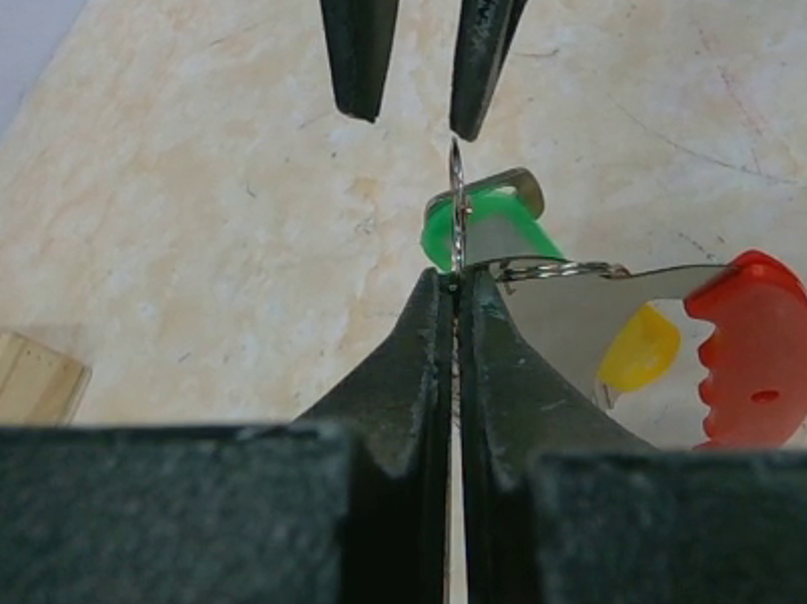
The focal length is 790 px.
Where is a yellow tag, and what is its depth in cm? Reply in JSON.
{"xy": [643, 350], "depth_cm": 18.9}
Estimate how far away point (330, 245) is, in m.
0.397
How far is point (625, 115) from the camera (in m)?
0.352
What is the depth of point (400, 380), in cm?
9.3
